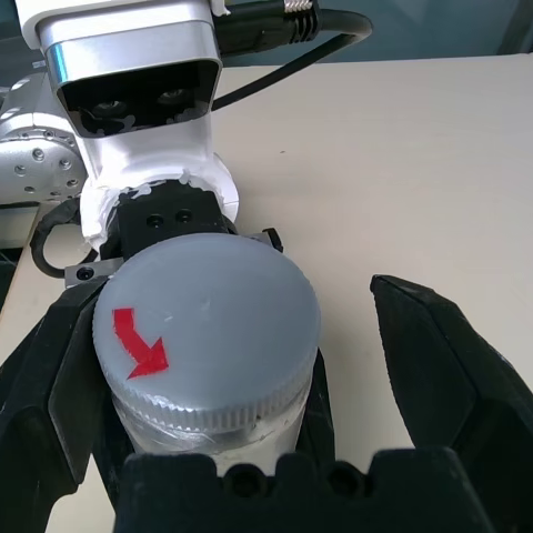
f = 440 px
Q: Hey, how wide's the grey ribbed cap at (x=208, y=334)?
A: 1.9 inches.
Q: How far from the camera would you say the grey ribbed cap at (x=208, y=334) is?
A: 3.6 inches.
